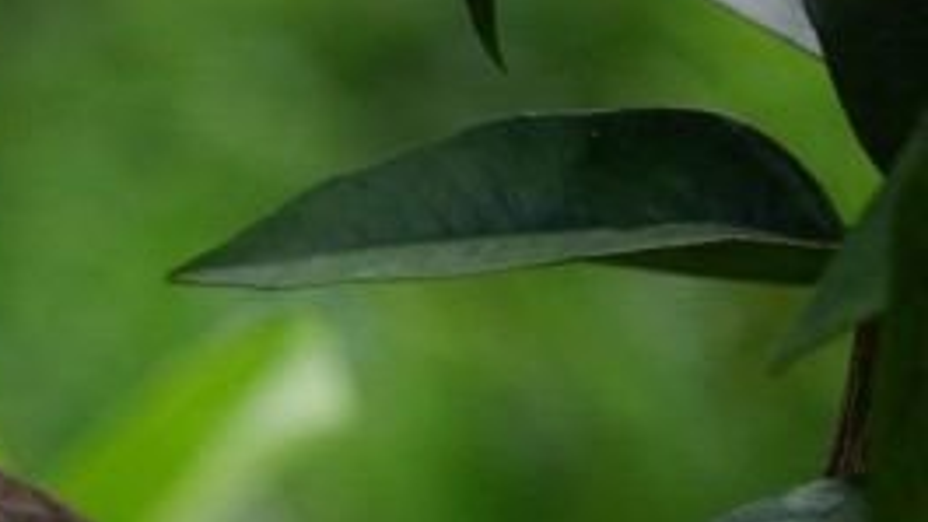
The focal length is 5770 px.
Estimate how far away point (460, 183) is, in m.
0.897
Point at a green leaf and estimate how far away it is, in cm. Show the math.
Pixel: (548, 208)
Edge pixels: (183, 271), (814, 187)
Size in pixels = sqrt((814 - 183)^2 + (271 - 187)^2) = 637 px
True size ≈ 9.9 cm
Distance from the camera = focal length * true size / size in pixels = 5770 * 9.9 / 637 = 89.7 cm
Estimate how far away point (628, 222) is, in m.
0.894
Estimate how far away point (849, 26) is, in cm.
86.4
